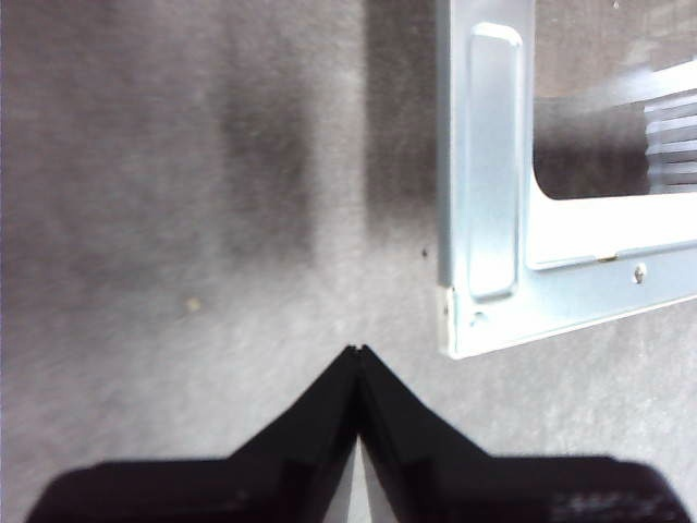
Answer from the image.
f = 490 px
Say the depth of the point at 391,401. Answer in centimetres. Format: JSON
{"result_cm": 9.8}
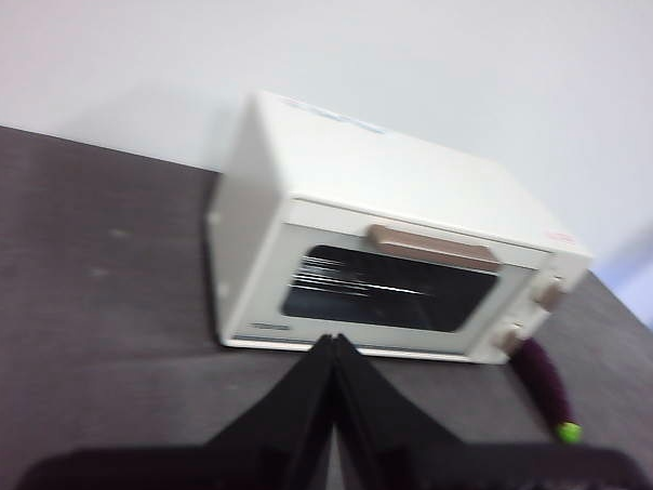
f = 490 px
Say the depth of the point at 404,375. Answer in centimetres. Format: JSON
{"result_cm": 56.4}
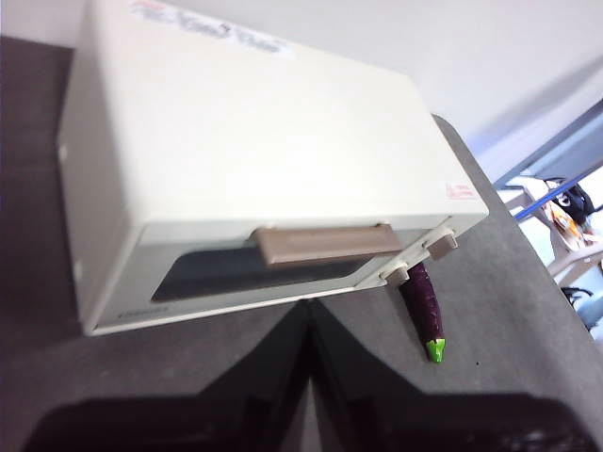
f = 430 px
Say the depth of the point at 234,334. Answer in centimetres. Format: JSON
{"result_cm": 45.0}
